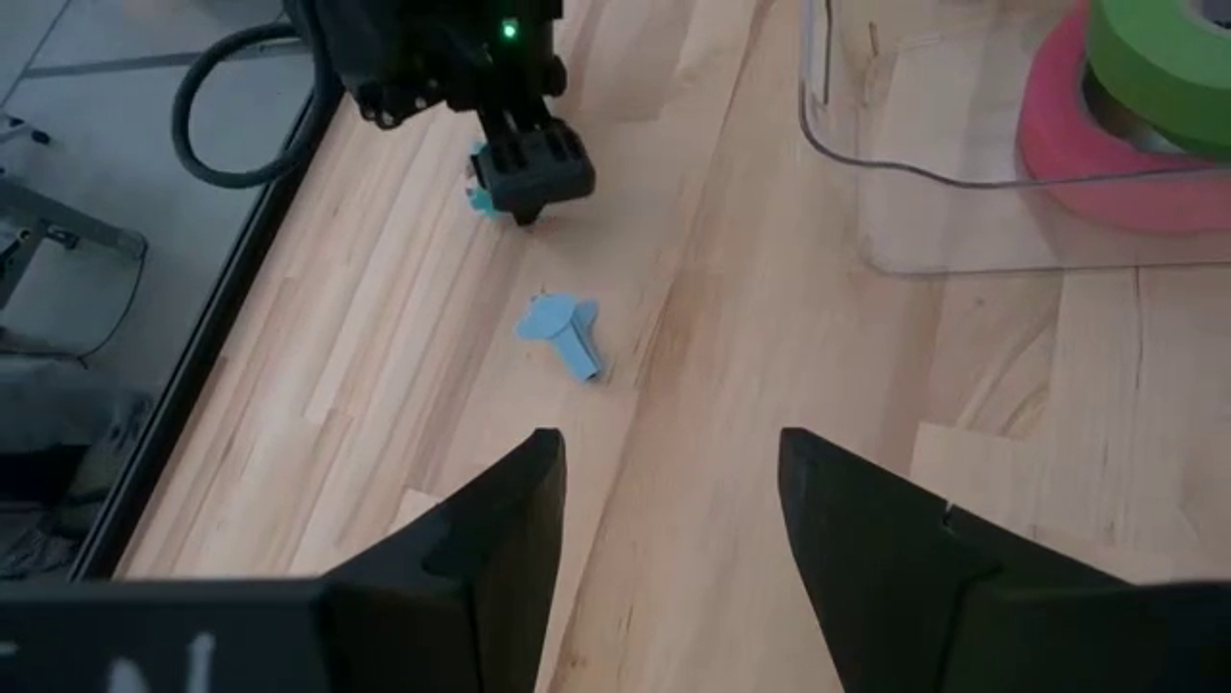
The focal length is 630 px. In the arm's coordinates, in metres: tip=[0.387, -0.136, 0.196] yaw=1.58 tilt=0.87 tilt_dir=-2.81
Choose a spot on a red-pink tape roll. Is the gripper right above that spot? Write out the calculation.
Red-pink tape roll: at (1174, 203)
Going straight down, the gripper lands at: (808, 583)
Gap right in the picture: about 0.159 m
Gap up in the picture: about 0.125 m
Picture right, in the arm's axes = (cos(yaw), sin(yaw)) = (cos(1.58), sin(1.58)) = (-0.009, 1.000)
Picture up, in the arm's axes = (-sin(yaw), cos(yaw)) = (-1.000, -0.009)
Move = gap right * picture right + gap up * picture up = 0.159 * (-0.009, 1.000) + 0.125 * (-1.000, -0.009) = (-0.126, 0.158) m
New position = tip + move = (0.387, -0.136) + (-0.126, 0.158) = (0.261, 0.022) m
Length of the move = sqrt((-0.126)^2 + 0.158^2) = 0.202 m
Lined up (within 0.02 m)? 0.202 >= 0.02, so no
